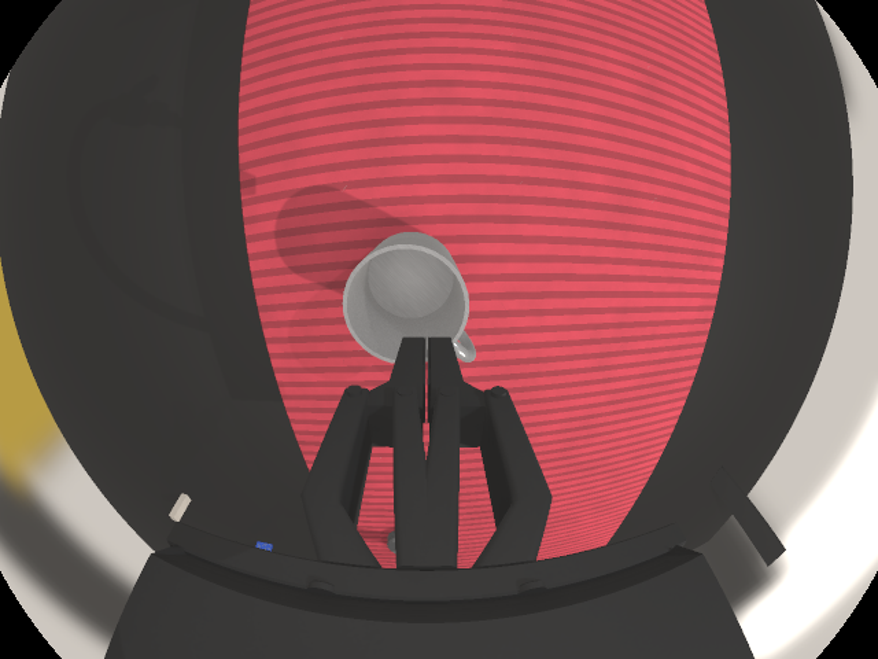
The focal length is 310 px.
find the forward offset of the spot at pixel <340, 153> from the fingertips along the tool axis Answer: 175 mm
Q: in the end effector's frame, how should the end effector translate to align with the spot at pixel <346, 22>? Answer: 80 mm to the left, then 264 mm up
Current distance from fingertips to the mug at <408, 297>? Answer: 175 mm
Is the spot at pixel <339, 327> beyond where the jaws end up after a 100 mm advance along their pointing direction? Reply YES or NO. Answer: YES
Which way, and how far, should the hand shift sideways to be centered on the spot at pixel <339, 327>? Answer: 93 mm to the left
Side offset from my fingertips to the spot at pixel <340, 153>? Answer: 80 mm to the left
